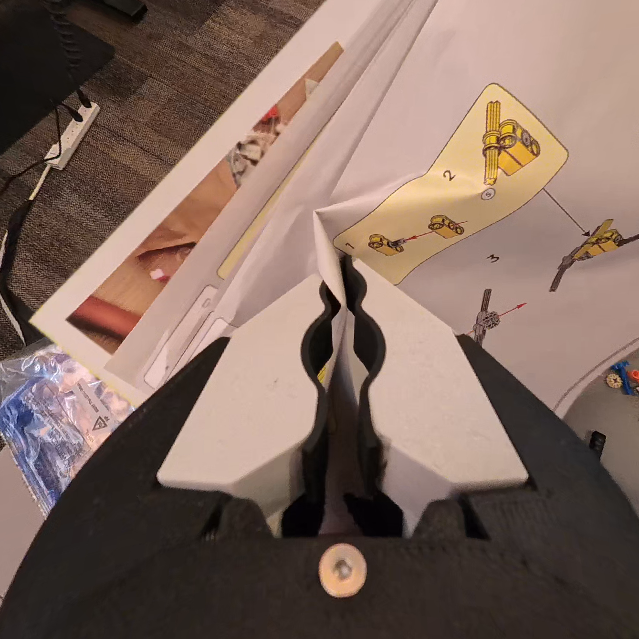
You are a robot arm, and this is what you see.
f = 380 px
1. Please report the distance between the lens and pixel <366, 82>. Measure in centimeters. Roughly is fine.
11
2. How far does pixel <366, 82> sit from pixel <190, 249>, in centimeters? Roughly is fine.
8
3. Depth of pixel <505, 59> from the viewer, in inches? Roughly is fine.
4
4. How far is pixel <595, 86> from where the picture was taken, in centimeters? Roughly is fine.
10
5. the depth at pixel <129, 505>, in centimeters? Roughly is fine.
6
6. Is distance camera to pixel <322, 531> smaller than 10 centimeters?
No.
